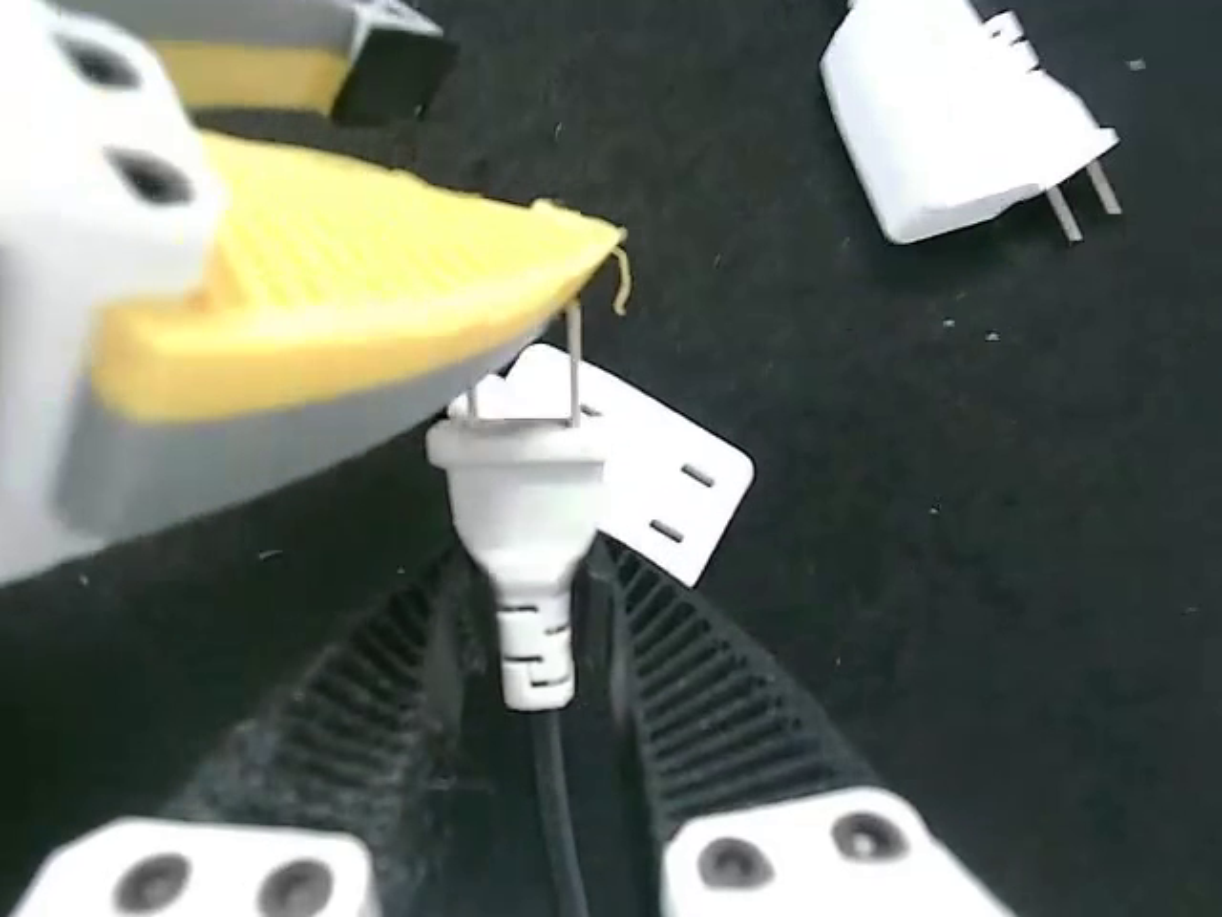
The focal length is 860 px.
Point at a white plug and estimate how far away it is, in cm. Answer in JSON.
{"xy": [957, 128], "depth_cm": 17.0}
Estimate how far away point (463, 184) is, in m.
0.178
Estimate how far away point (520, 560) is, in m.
0.118
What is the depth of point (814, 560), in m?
0.174
